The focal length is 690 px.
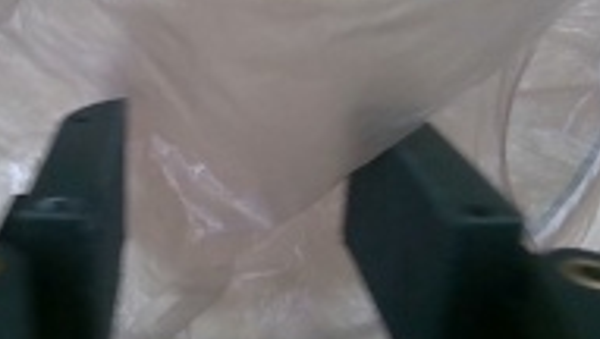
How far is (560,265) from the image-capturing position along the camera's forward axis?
7.7cm

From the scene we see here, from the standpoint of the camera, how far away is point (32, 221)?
2.83 inches

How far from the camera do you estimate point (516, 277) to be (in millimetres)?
79

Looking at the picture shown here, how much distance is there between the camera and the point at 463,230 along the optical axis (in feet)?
0.253

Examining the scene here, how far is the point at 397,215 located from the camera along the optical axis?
92 mm

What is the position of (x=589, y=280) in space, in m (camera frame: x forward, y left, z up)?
(0.075, -0.028, -0.011)

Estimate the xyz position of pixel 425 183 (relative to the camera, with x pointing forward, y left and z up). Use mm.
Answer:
(86, -14, -1)

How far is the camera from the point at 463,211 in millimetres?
80

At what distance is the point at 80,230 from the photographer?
0.236ft

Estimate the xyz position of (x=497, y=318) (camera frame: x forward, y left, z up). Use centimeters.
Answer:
(8.1, -2.1, -1.6)

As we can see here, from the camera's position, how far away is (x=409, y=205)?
88 mm

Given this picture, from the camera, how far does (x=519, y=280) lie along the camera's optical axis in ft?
0.257
